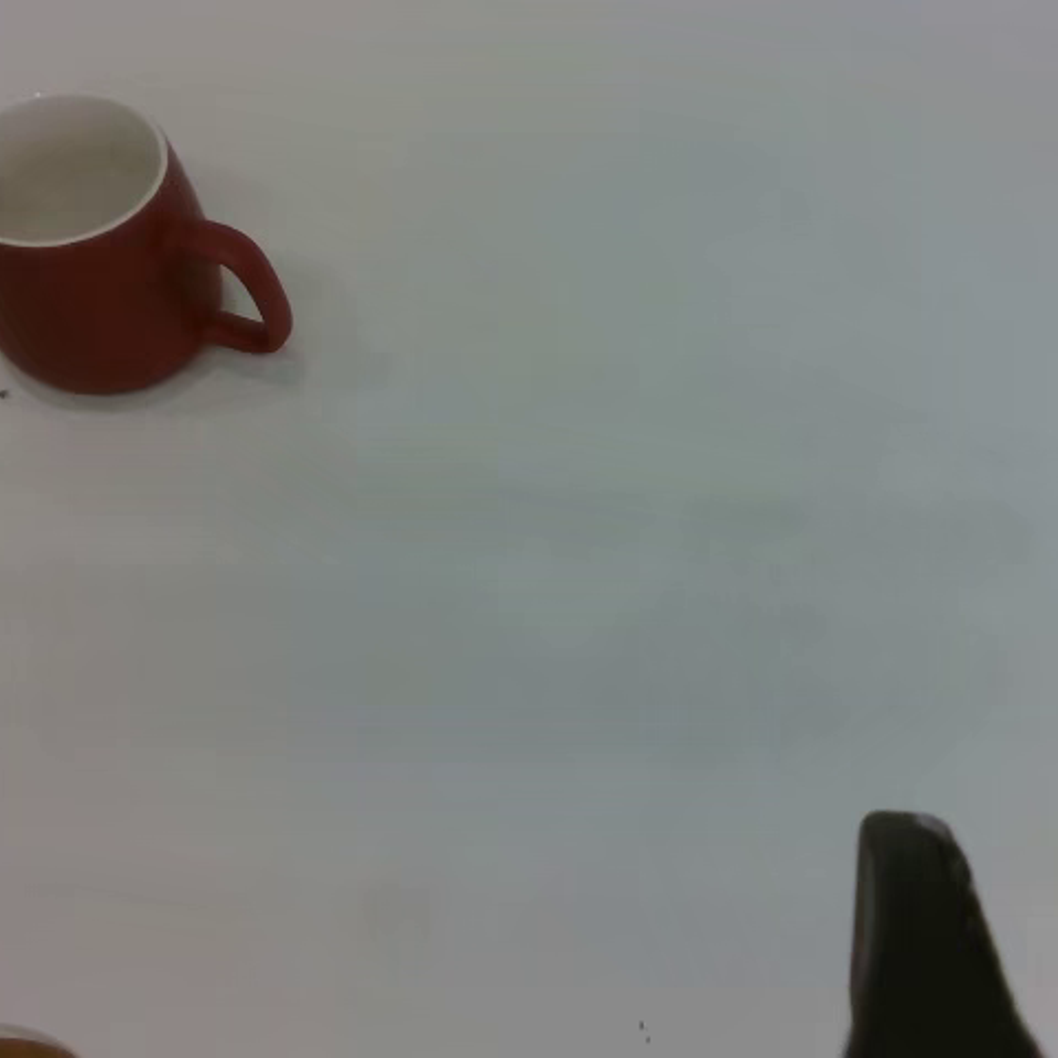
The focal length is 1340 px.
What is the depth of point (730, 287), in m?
0.60
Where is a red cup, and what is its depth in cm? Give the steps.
Location: (80, 247)
Edge pixels: (68, 95), (152, 385)
Size in the image = √((152 - 68)² + (385 - 95)²) = 302 px
Real size ≈ 11.1 cm
Depth = focal length · real size / size in the image = 1340 · 11.1 / 302 = 49.3 cm
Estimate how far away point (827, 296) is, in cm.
60.1
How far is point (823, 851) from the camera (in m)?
0.47
